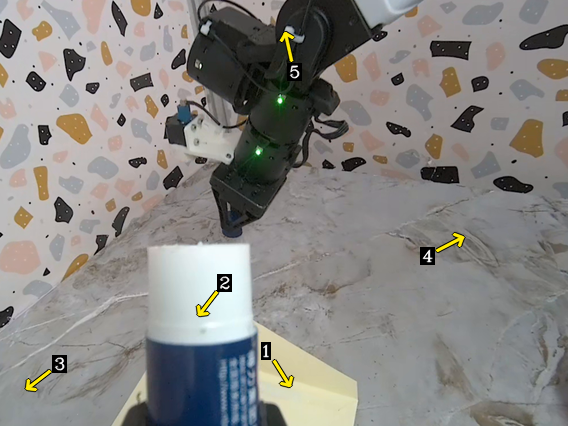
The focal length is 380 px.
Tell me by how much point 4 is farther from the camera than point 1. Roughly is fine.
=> 161 mm
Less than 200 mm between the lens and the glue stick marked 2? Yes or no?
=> Yes
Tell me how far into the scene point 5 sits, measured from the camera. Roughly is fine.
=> 297 mm
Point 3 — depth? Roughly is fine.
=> 399 mm
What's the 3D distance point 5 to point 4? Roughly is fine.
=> 373 mm
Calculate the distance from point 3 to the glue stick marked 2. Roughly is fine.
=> 468 mm
